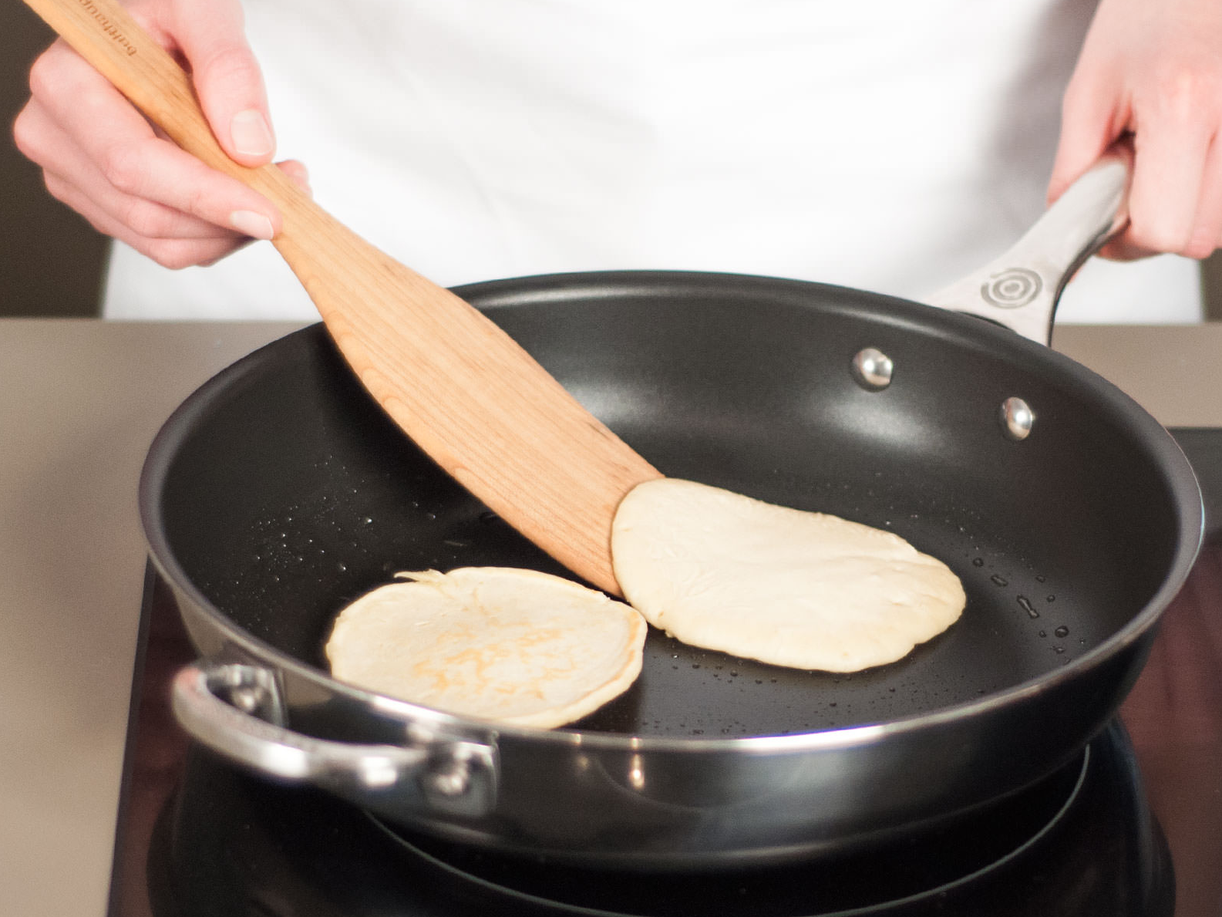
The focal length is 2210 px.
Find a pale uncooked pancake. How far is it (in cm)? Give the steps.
Location: (775, 578)
Edges: (611, 540), (954, 618)
Apparent size = sqrt((954 - 611)**2 + (618 - 540)**2) = 352 px
Physical size ~ 10.0 cm
Depth = focal length * physical size / apparent size = 2210 * 10.0 / 352 = 62.8 cm
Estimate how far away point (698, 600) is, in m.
0.61
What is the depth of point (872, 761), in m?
0.45
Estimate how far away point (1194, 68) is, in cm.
66.9
